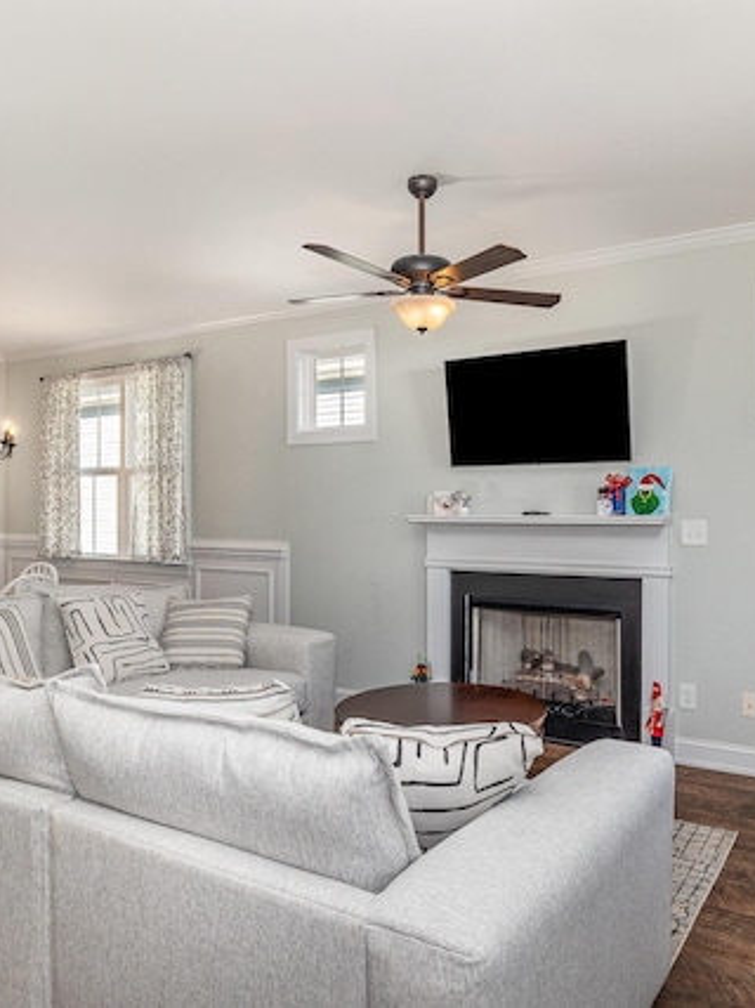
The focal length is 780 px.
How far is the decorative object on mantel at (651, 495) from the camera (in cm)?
392.6
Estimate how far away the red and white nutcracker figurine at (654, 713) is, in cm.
365.5
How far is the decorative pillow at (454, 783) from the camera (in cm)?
152.5
